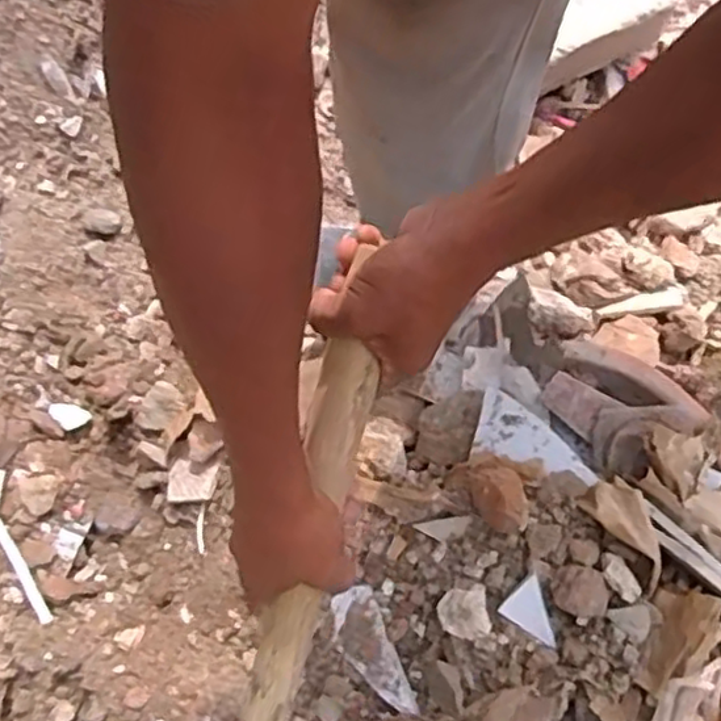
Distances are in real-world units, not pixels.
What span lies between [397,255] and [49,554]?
560mm

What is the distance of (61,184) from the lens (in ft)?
3.031

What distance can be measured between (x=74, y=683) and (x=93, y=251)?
1.499 ft

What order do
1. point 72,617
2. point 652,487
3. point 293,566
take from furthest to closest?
1. point 72,617
2. point 652,487
3. point 293,566

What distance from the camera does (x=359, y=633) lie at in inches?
28.24

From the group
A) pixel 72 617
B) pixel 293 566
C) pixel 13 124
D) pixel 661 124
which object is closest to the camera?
pixel 661 124

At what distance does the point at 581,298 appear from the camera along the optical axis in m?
0.914

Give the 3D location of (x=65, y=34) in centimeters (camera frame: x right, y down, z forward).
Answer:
(-32.9, -36.2, 90.9)

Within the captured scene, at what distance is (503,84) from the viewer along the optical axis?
0.663 m

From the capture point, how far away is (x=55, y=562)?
2.693 feet

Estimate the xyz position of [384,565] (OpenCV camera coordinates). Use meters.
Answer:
(0.021, 0.181, 0.716)

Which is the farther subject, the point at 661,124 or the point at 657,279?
the point at 657,279

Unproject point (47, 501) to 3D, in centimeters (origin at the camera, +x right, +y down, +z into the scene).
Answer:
(-32.6, 14.7, 84.0)

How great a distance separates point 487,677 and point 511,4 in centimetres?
51.6

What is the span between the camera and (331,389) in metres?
0.499

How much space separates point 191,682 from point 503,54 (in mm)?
626

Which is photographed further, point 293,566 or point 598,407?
point 598,407

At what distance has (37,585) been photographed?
0.801 meters

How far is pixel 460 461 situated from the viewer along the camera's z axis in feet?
2.314

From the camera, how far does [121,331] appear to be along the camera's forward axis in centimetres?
91.6

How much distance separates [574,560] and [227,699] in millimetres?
353

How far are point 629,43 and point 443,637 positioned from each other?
73.3 centimetres

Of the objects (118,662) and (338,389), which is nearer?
(338,389)
